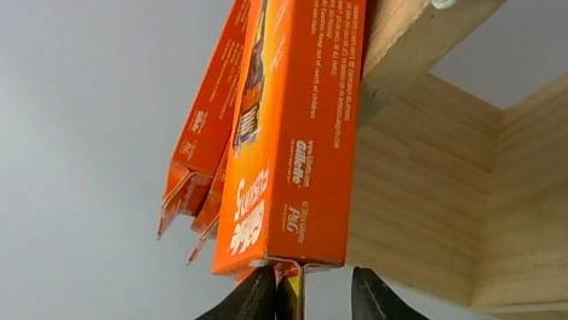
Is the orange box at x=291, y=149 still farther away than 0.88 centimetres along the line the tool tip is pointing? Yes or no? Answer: yes
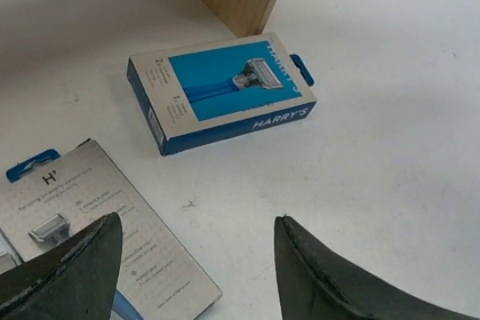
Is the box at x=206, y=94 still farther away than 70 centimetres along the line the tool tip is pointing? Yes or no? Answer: no
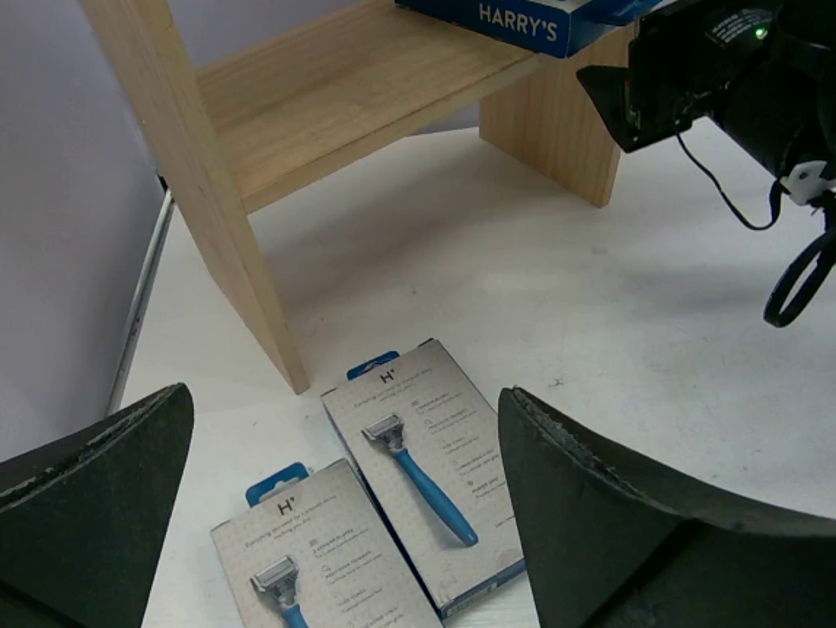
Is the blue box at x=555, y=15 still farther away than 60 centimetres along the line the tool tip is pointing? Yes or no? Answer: no
